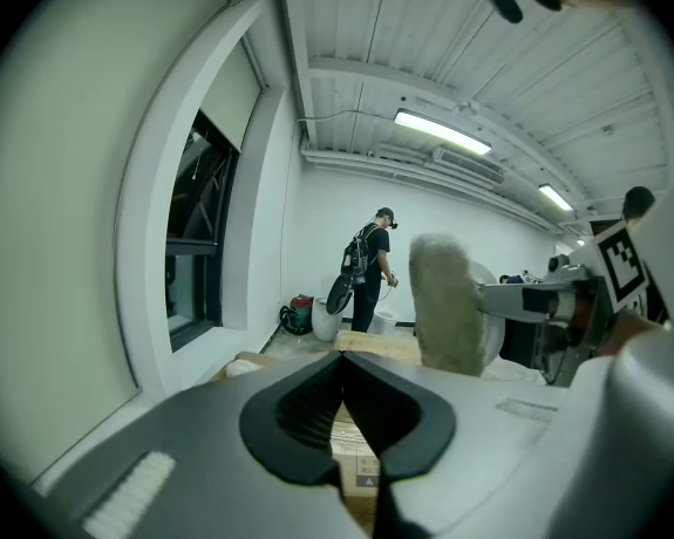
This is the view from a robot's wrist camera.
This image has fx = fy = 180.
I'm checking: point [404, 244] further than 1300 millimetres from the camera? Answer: yep
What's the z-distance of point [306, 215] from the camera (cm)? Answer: 264.7
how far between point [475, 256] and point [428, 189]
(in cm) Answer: 157.6
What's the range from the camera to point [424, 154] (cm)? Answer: 226.8
